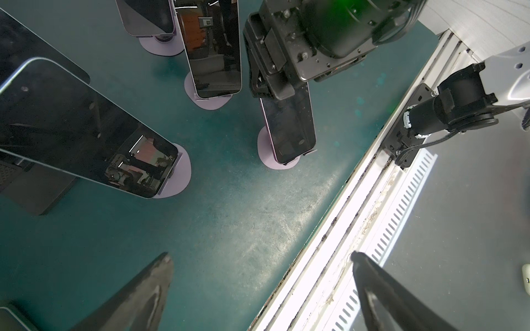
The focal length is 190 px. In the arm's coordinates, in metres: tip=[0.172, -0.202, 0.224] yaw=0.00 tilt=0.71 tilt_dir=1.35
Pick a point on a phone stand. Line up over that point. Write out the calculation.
Phone stand: pixel (177, 182)
Going straight down, the gripper lands at: (234, 223)
Gap right in the image ≈ -0.093 m
Gap up in the image ≈ 0.061 m
Image right, in the arm's axes = (cos(yaw), sin(yaw)) = (cos(0.00), sin(0.00)) = (1.000, 0.000)
Image up, in the arm's axes = (-sin(yaw), cos(yaw)) = (0.000, 1.000)
Move = gap right · image right + gap up · image up = -0.093 · (1.000, 0.000) + 0.061 · (0.000, 1.000) = (-0.093, 0.061) m
Goal = tip + move = (0.172, -0.202) + (-0.093, 0.061) = (0.079, -0.141) m
Length of the move = √((-0.093)² + 0.061²) = 0.111 m
Lined up before the move (within 0.02 m)? 0.111 ≥ 0.02, so no
